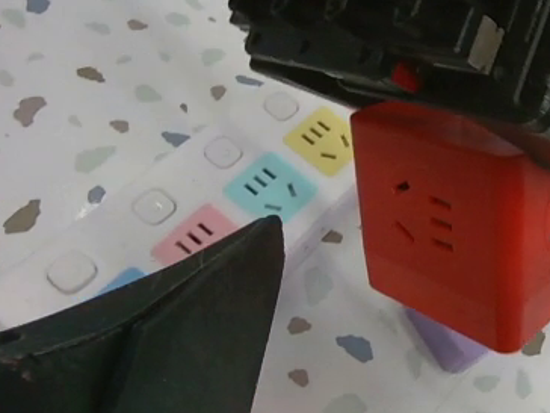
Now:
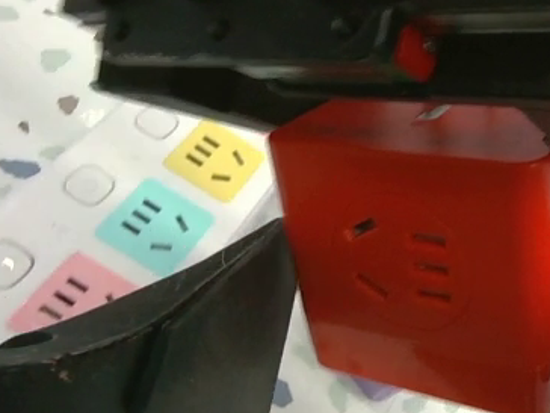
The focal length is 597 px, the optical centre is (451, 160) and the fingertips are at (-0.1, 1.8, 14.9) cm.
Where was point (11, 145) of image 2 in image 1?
[173, 121]
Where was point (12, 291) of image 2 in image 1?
[158, 227]
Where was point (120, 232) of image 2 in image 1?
[242, 191]
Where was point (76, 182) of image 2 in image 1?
[213, 149]
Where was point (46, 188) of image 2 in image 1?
[190, 152]
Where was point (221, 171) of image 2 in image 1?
[329, 150]
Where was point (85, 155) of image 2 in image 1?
[223, 130]
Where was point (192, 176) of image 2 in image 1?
[305, 152]
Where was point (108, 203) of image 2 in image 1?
[235, 168]
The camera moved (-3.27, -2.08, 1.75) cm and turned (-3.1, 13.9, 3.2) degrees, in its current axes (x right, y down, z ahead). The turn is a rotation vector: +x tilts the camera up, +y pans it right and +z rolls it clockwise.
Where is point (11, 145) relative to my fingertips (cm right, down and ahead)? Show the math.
Same point in image 1: (173, 121)
Lens distortion: too large to triangulate
Estimated depth ~ 26.3 cm
Right of the camera ~ -19.7 cm
Down from the camera ~ -0.6 cm
Offset = (right, down, depth) - fingertips = (-19.7, -0.6, 26.3) - (-0.1, 1.8, 14.9) = (-19.6, -2.4, 11.4) cm
Is that point where the fingertips would close? no
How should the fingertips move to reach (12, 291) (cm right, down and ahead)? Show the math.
Same point in image 1: (158, 227)
Lens distortion: small
Without the rotation = (158, 227) rotated by (3.1, -13.9, -3.2) degrees = (-44, 226)
Disparity in y = 226 - 291 = -65 px
Pixels from centre = 226 - 160 = 66 px
Depth = (focal length * move down - pixels from centre * move ahead) / disparity = (597 * (-2.08) - 66 * 1.75) / (-65) = (-1241.76 - 115.5) / (-65) = -1357.26 / (-65) = 20.9 cm
Right of the camera ~ -15.6 cm
Down from the camera ~ 4.6 cm
Offset = (right, down, depth) - fingertips = (-15.6, 4.6, 20.9) - (-0.1, 1.8, 14.9) = (-15.5, 2.8, 6.0) cm
Is that point where the fingertips would close? no
